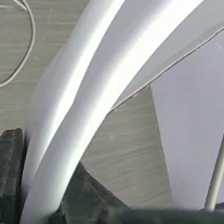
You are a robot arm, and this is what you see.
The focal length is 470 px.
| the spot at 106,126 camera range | 80 centimeters. |
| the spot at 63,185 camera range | 9 centimeters. |
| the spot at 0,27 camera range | 65 centimeters. |
